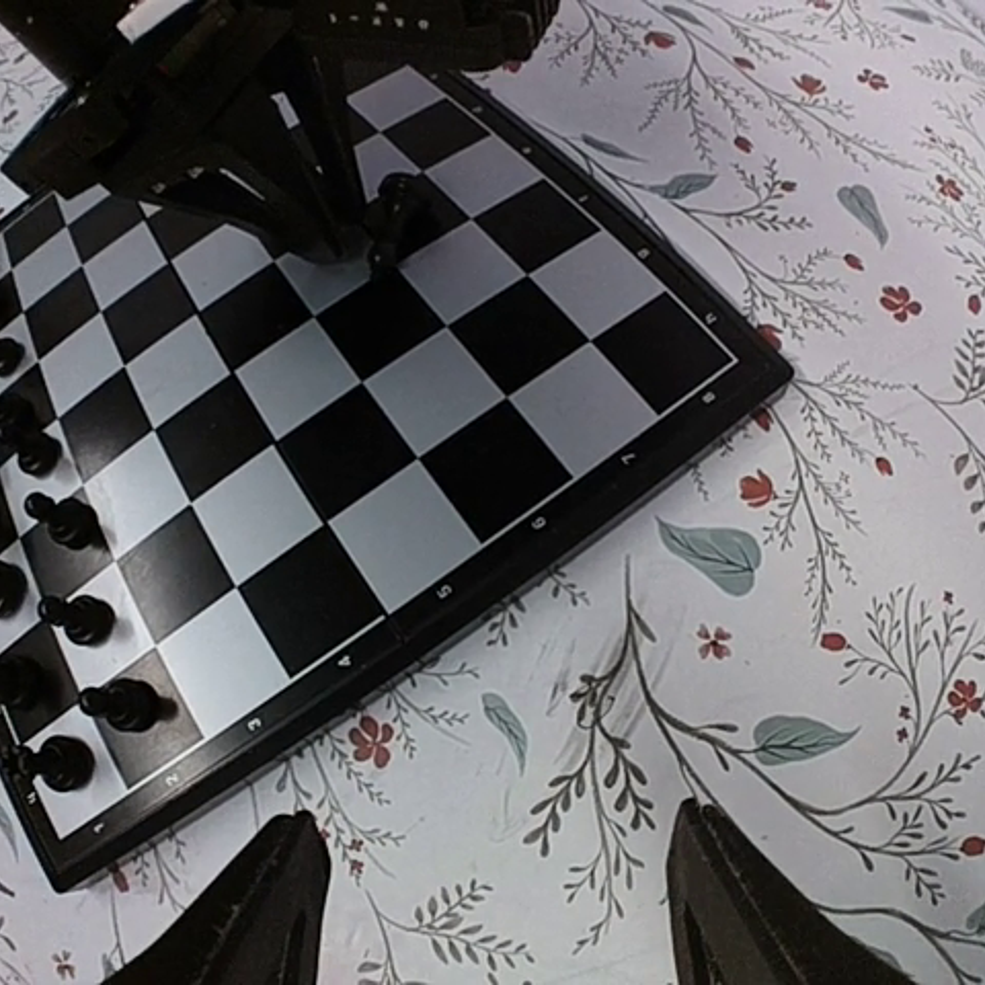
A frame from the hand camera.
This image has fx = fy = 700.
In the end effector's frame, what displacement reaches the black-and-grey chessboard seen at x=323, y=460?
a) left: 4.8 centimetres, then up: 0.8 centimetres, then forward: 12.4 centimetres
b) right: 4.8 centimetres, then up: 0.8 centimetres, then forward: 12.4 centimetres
a
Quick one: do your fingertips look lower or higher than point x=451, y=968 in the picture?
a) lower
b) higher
b
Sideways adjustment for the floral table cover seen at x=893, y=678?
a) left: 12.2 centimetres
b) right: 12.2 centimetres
b
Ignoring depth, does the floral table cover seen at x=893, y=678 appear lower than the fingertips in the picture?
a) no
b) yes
a
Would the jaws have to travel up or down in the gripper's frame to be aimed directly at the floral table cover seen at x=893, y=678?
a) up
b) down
b
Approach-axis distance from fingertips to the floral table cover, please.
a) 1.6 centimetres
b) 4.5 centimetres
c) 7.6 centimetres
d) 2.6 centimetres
c
